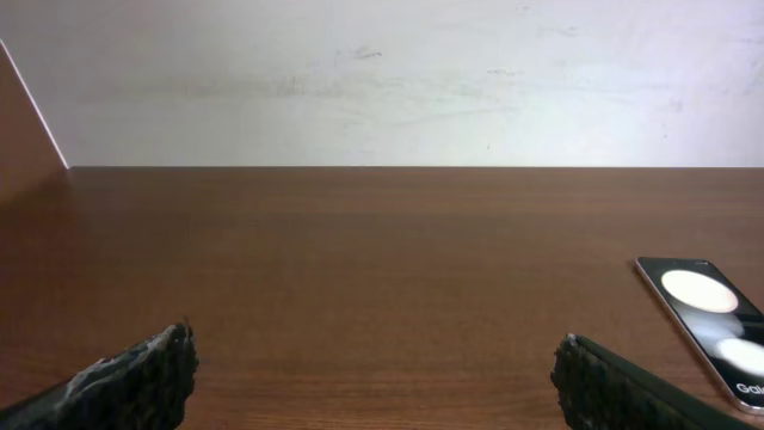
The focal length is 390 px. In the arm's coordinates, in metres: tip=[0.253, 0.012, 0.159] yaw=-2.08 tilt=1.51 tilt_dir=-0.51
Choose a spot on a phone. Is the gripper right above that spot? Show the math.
Phone: pixel (720, 320)
Going straight down, the gripper lands: below the picture
Offset right in the picture ≈ 0.278 m
Offset up in the picture ≈ 0.171 m
Picture right, in the arm's axes = (cos(yaw), sin(yaw)) = (cos(-2.08), sin(-2.08)) = (-0.487, -0.873)
Picture up, in the arm's axes = (-sin(yaw), cos(yaw)) = (0.873, -0.487)
Move = offset right × picture right + offset up × picture up = 0.278 × (-0.487, -0.873) + 0.171 × (0.873, -0.487) = (0.014, -0.326) m
Target = tip + move = (0.253, 0.012) + (0.014, -0.326) = (0.267, -0.314) m
Length of the move = √(0.014² + (-0.326)²) = 0.326 m
Lined up (within 0.02 m)? 0.326 ≥ 0.02, so no
